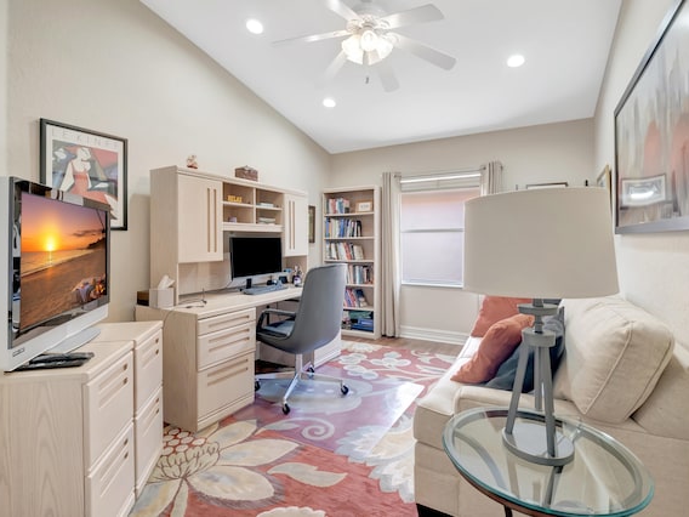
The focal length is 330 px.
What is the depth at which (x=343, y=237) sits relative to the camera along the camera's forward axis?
14.8ft

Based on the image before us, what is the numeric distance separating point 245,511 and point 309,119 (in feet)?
12.1

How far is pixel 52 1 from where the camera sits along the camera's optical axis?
6.70 ft

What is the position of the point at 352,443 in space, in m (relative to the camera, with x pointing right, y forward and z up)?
(0.05, 2.03, -1.13)

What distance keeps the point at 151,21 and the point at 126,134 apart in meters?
0.92

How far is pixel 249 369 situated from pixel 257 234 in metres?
1.37

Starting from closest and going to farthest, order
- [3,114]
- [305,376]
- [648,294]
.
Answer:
[648,294], [3,114], [305,376]

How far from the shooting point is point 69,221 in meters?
1.53

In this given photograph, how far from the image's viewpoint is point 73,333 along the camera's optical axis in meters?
1.56

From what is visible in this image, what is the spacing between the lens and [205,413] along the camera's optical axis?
2.21 meters

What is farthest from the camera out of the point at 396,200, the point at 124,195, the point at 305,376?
the point at 396,200

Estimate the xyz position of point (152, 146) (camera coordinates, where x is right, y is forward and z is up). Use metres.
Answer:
(-1.46, 2.59, 0.86)

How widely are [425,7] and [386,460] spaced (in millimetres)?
2441

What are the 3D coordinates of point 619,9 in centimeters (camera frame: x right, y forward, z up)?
(178, 212, 161)

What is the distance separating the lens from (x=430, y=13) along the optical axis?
69.8 inches

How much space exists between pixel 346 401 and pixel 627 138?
246cm

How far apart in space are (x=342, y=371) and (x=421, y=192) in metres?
2.43

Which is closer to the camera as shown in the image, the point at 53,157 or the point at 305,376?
the point at 53,157

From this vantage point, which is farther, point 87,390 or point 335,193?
point 335,193

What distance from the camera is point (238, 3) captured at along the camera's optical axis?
2.43m

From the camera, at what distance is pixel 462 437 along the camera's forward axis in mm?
1062

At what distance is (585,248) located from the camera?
2.70 feet

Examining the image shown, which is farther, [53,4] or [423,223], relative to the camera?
[423,223]
